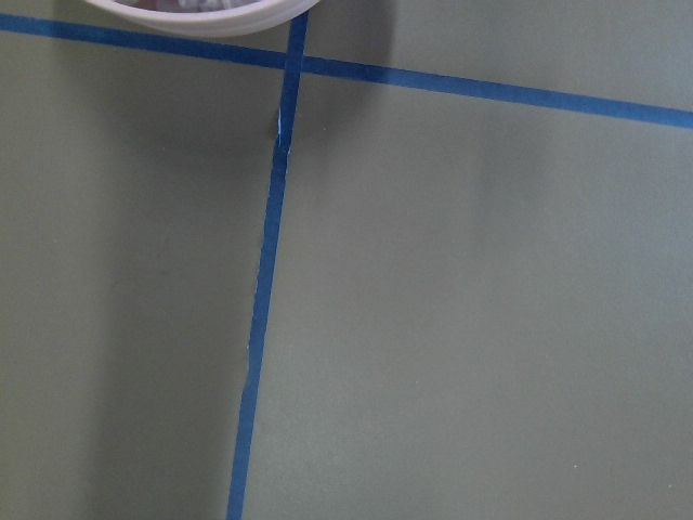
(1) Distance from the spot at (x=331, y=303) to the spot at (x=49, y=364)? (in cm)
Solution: 18.3 cm
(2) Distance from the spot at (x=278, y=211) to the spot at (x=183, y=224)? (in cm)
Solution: 6.0 cm
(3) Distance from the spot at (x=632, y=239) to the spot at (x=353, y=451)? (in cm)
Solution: 22.1 cm
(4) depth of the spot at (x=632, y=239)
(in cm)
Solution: 31.2 cm
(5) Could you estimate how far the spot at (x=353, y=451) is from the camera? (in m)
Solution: 0.321 m
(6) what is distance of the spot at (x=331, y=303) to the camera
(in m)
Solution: 0.314 m
